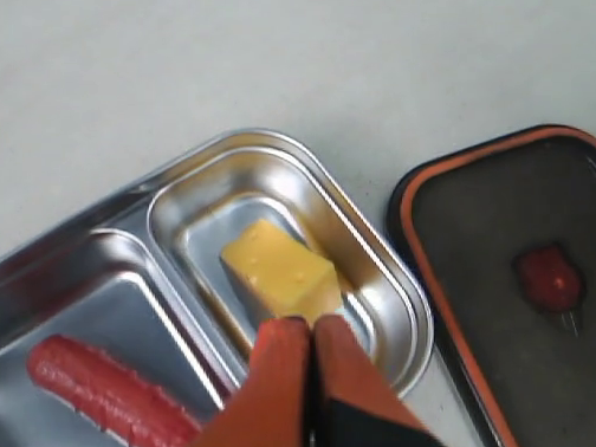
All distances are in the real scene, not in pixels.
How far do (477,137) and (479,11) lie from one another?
0.310 feet

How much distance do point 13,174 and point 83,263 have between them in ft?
0.26

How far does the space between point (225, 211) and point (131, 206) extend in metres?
0.06

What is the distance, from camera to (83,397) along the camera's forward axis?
0.27m

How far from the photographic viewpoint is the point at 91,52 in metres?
0.35

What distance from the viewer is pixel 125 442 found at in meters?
0.27

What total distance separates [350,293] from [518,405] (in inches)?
4.01

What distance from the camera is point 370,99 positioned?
35.8 cm

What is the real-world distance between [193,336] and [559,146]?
243mm

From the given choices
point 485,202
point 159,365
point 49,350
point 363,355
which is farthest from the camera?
point 485,202

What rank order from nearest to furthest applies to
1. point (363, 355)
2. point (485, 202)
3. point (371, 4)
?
point (363, 355) < point (485, 202) < point (371, 4)

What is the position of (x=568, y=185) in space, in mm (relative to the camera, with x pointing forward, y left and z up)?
(346, -161, 23)

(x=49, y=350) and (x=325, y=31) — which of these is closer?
(x=49, y=350)

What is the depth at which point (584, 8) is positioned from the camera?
0.39 m

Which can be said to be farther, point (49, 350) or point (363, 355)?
point (49, 350)

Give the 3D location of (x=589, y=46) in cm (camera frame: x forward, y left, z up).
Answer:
(38.3, -19.2, 11.7)

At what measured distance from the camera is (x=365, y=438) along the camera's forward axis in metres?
0.07

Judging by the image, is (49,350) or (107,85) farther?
(107,85)

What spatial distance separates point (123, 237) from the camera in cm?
27.5

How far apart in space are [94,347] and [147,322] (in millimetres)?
31

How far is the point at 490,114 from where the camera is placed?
360 millimetres

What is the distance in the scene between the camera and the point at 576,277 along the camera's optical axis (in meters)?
0.32

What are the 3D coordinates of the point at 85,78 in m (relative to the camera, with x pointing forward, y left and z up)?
(0.349, 0.126, 0.086)
